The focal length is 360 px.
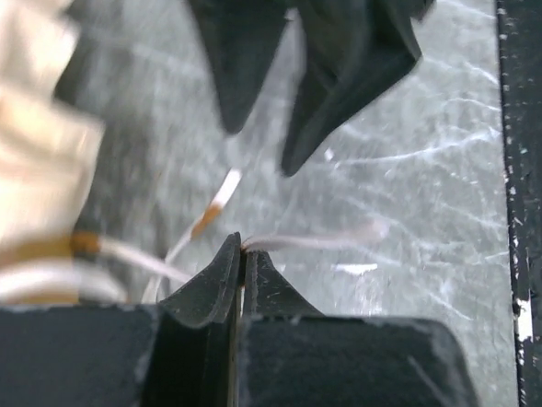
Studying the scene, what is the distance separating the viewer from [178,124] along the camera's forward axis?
278mm

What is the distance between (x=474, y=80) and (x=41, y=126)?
0.983 feet

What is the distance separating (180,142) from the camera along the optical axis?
277 millimetres

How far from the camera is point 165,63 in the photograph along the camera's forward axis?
283 millimetres

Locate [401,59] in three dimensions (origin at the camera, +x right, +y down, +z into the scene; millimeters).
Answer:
(53, -59, 147)

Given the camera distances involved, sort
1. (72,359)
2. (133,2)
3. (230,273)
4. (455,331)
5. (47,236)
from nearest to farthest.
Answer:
(72,359), (230,273), (47,236), (455,331), (133,2)

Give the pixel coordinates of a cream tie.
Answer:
(315, 240)

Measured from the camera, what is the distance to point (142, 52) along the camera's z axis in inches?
11.16

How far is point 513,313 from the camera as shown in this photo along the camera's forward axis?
0.875 feet

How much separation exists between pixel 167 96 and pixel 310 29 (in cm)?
20.1

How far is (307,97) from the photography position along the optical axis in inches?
5.09

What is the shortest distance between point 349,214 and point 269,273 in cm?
18.1

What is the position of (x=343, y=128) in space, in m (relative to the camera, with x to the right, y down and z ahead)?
(0.056, -0.058, 0.278)

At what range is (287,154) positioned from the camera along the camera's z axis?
16.2 cm

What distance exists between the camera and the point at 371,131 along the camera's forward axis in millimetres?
278

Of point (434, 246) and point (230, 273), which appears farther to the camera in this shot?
point (434, 246)

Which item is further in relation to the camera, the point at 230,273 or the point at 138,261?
the point at 138,261

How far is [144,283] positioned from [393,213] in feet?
0.639
